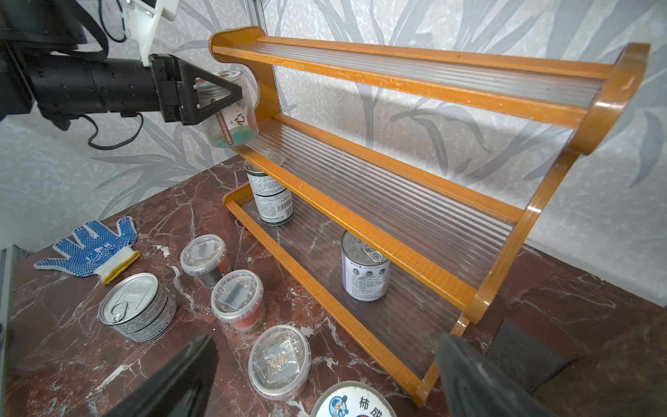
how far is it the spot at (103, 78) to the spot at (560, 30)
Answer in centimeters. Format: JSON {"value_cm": 57.3}
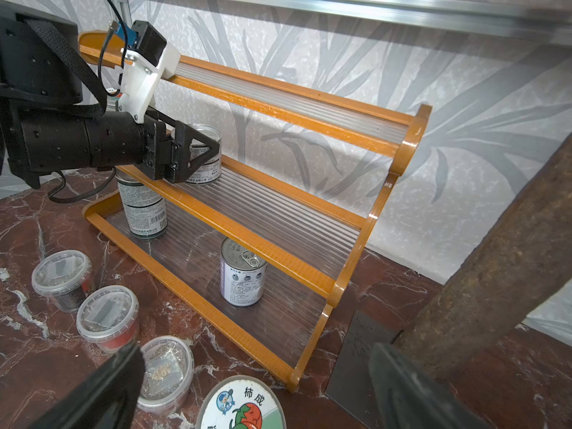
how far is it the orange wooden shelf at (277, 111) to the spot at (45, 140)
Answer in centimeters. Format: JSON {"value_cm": 21.4}
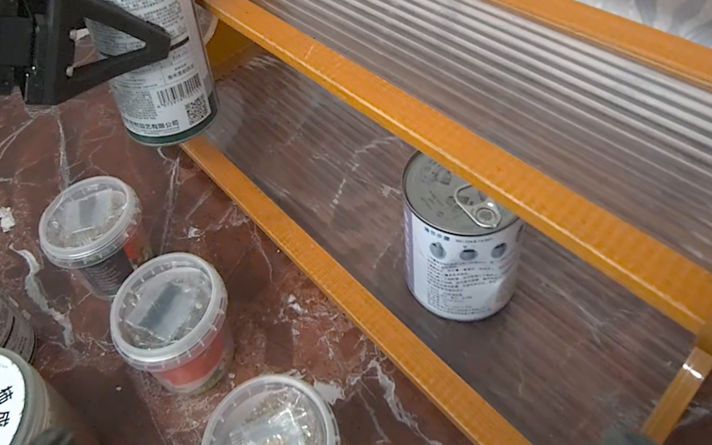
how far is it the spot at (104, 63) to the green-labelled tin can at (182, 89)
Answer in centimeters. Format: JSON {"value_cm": 6.1}
